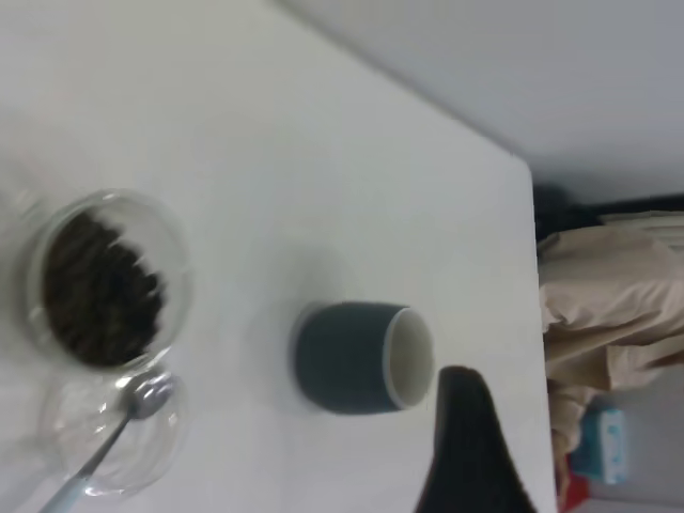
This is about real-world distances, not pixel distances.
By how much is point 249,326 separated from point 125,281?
175 millimetres

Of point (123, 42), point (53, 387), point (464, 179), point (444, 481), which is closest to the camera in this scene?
point (444, 481)

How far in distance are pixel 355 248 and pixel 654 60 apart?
0.417 meters

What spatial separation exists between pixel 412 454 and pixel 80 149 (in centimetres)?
36.1

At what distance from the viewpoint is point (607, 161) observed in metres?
1.054

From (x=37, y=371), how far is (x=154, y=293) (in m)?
0.085

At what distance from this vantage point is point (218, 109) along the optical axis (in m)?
0.495

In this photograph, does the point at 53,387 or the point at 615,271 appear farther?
the point at 615,271

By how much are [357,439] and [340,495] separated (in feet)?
0.168

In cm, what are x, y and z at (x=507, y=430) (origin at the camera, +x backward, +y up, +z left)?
(-87.9, -22.2, -21.0)

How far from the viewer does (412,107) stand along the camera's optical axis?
74.8 cm

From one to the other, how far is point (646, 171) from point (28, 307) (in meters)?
1.053

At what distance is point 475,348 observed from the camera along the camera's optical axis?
819mm

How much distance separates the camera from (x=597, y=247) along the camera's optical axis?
1.144 metres

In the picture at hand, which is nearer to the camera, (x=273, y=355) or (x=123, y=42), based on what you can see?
(x=123, y=42)

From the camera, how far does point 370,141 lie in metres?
0.665

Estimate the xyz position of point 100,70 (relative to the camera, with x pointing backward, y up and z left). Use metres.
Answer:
(-0.415, 0.122, 0.156)

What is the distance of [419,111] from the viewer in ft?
2.499

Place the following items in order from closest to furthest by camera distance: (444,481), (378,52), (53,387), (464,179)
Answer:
(444,481), (53,387), (378,52), (464,179)

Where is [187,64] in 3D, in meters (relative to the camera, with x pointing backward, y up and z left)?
(-0.474, 0.144, 0.116)

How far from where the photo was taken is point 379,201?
0.667 m

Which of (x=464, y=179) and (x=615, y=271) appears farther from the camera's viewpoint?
(x=615, y=271)

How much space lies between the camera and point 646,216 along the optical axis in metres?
1.223
